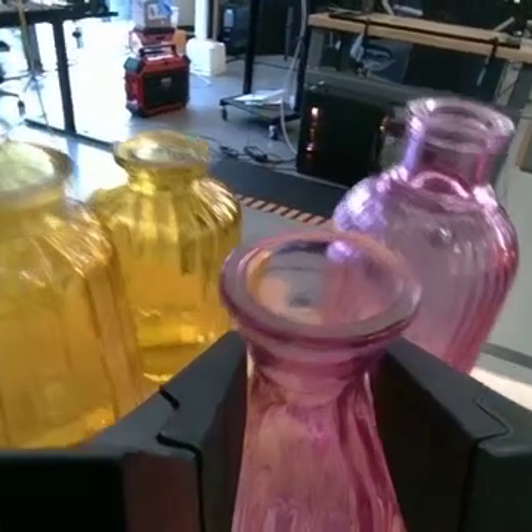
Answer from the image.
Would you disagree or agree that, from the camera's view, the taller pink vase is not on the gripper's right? disagree
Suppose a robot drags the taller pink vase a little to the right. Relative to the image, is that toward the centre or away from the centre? away from the centre
